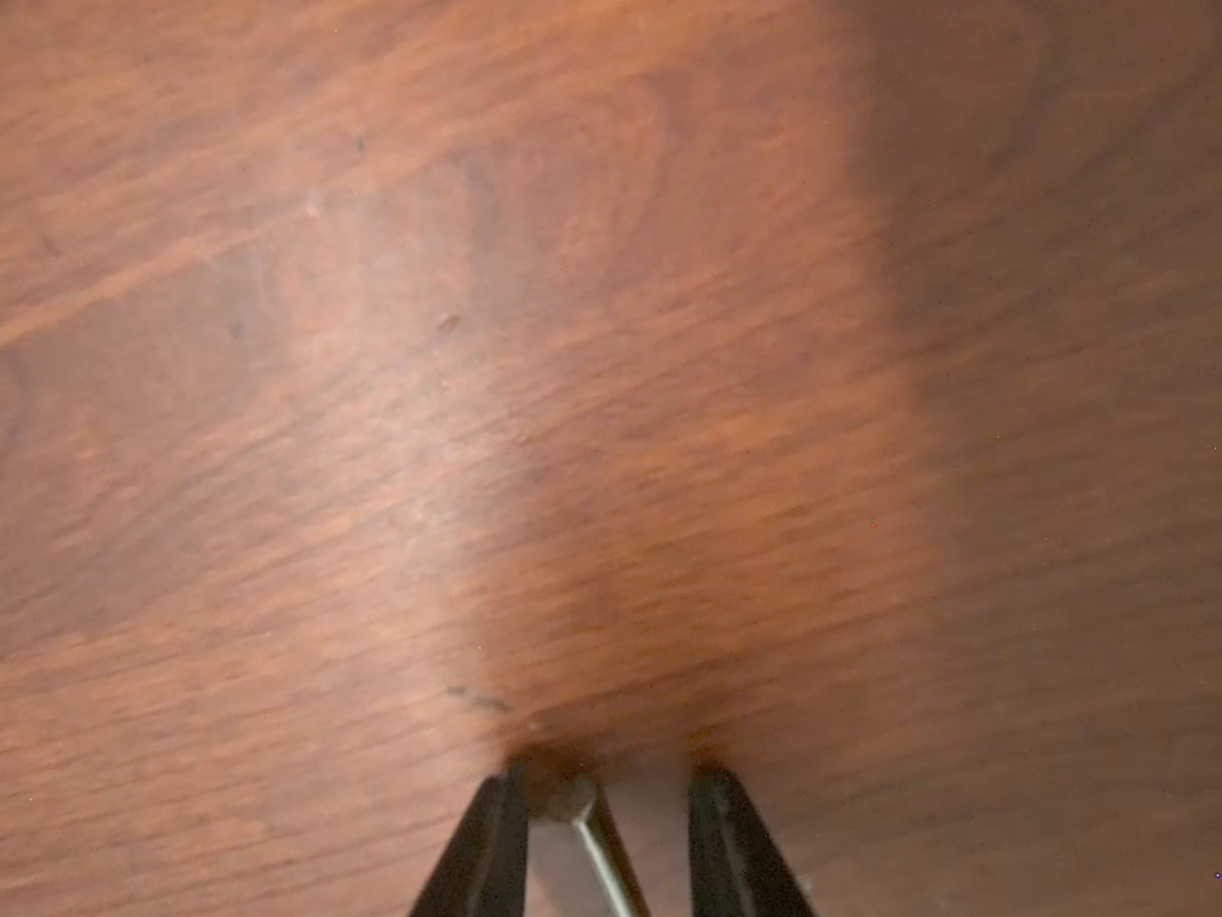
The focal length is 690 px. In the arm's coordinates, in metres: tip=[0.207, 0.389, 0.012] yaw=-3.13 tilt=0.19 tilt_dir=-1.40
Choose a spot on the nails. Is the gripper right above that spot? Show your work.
Nails: at (612, 877)
Going straight down, the gripper lands at: (628, 824)
Error right in the image ≈ -0.002 m
Error up in the image ≈ -0.004 m
Image right, in the arm's axes = (cos(yaw), sin(yaw)) = (cos(-3.13), sin(-3.13)) = (-1.000, -0.012)
Image up, in the arm's axes = (-sin(yaw), cos(yaw)) = (0.012, -1.000)
Move = error right * image right + error up * image up = -0.002 * (-1.000, -0.012) + (-0.004) * (0.012, -1.000) = (0.002, 0.004) m
Goal = tip + move = (0.207, 0.389) + (0.002, 0.004) = (0.209, 0.393) m
Distance to move = sqrt(0.002^2 + 0.004^2) = 0.004 m
Lined up (within 0.02 m)? 0.004 < 0.02, so yes
